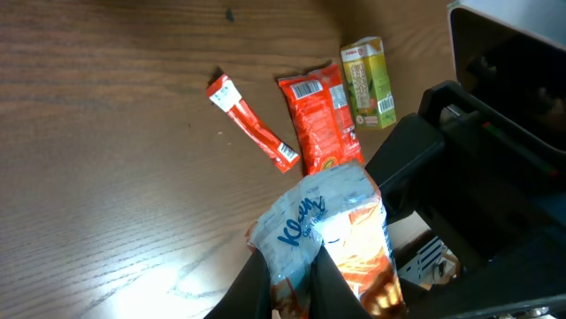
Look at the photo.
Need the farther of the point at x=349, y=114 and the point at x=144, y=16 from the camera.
the point at x=349, y=114
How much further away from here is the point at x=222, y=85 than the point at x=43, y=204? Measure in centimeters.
7cm
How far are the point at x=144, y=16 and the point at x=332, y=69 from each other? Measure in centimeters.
25cm
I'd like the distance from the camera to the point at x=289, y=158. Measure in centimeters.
40cm
